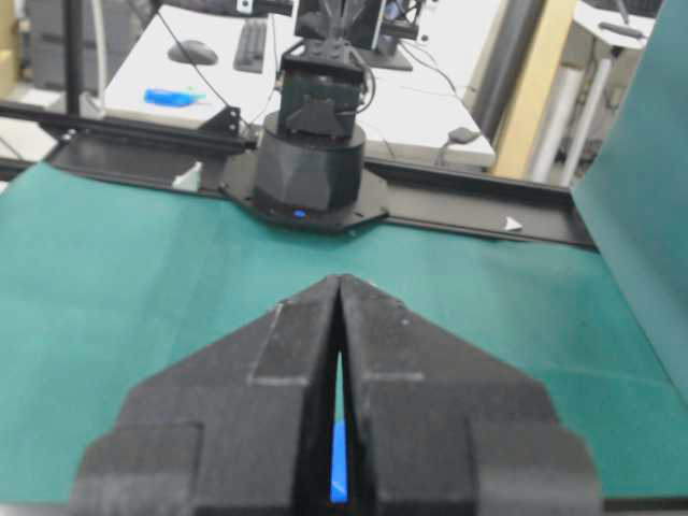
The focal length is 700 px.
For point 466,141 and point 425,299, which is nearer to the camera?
point 425,299

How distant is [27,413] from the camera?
45.3 cm

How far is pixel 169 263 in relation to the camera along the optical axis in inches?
24.91

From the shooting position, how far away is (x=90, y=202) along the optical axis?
71.4cm

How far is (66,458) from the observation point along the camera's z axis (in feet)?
1.396

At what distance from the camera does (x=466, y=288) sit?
0.661 metres

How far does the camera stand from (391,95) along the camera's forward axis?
1.275m

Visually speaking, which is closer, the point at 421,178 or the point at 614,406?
the point at 614,406

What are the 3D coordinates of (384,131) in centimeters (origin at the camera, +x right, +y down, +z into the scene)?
(7.0, -21.4, 109.6)

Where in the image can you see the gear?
[338, 462]

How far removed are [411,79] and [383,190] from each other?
0.663m

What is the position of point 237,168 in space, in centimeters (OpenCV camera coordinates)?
(-11.6, -11.3, 78.9)

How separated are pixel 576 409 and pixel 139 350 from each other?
33.2 centimetres

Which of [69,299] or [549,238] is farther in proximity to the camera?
[549,238]

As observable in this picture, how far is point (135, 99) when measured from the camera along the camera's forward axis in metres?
1.032

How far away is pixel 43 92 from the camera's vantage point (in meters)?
2.808

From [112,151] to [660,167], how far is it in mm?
606

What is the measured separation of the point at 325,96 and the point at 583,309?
0.311m
